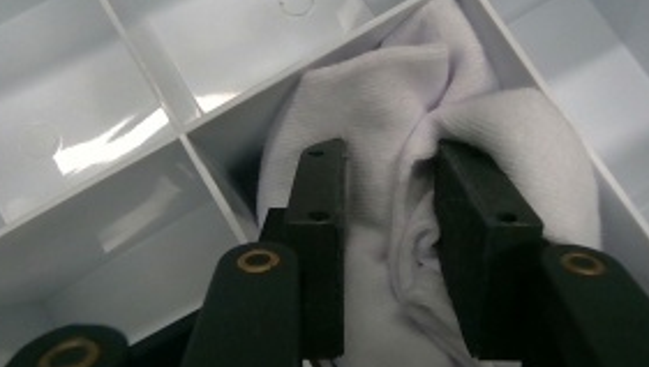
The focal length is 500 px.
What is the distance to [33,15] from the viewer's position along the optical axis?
22.3 cm

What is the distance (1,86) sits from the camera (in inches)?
8.63

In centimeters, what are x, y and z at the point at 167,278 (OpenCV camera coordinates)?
(-6.2, 3.7, 20.3)

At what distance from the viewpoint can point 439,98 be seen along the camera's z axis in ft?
0.438

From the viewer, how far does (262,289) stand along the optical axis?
66mm

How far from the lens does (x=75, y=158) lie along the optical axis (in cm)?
21.3

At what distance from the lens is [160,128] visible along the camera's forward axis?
0.213 meters

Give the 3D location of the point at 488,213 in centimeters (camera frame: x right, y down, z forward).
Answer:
(2.6, 0.5, 7.8)

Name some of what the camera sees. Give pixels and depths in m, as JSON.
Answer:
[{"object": "white cloth", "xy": [398, 109], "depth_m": 0.111}]

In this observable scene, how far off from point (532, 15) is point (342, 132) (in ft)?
0.505

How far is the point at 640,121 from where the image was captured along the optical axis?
21.6 cm

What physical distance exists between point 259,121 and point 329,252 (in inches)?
3.26

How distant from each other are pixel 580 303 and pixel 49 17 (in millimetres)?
240

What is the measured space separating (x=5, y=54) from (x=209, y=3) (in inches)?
3.62

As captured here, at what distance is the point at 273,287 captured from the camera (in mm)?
66

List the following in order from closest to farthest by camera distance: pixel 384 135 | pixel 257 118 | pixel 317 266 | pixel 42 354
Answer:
pixel 42 354, pixel 317 266, pixel 384 135, pixel 257 118

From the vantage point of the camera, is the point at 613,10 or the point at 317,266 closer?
the point at 317,266
